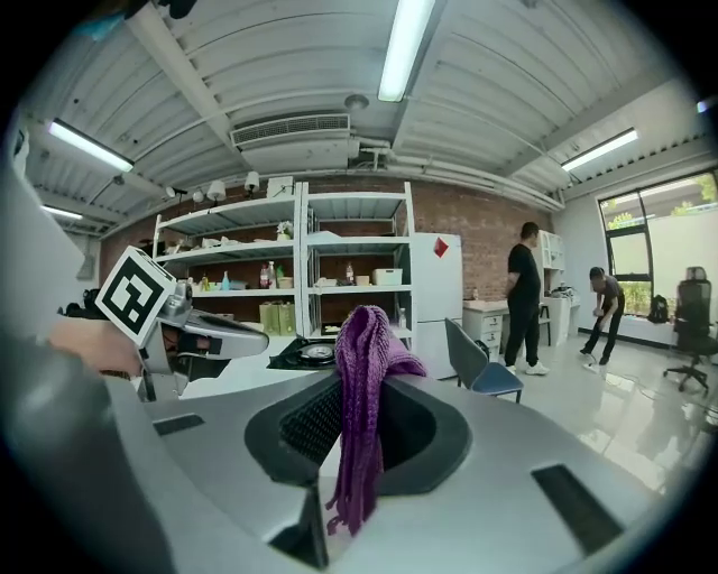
<question>Based on this photo, what's the distance between the stove @ (314, 353) and the spot at (331, 213)?
a. 5.7 feet b. 3.5 feet c. 2.1 feet d. 9.3 feet</question>
<answer>a</answer>
<question>nearer the camera? the spot at (469, 151) or the stove @ (314, 353)
a. the spot at (469, 151) b. the stove @ (314, 353)</question>
<answer>b</answer>
<question>Looking at this photo, what's the depth of the spot at (484, 345)?
a. 10.1 feet b. 5.2 feet</question>
<answer>b</answer>
<question>Tell me how far into the scene the spot at (320, 330) sits, measured from the camera.
a. 5.3 feet b. 20.0 feet c. 10.2 feet</question>
<answer>a</answer>
<question>Is it the spot at (507, 376) or the spot at (415, 135) that's farther from the camera?
a. the spot at (507, 376) b. the spot at (415, 135)</question>
<answer>b</answer>
<question>depth from camera for the spot at (331, 213)
a. 6.0 feet b. 11.7 feet c. 22.9 feet d. 3.1 feet</question>
<answer>a</answer>
<question>In this picture, how far from the camera is the spot at (415, 153)?
a. 1.7 feet b. 6.6 feet c. 3.3 feet d. 0.9 feet</question>
<answer>b</answer>
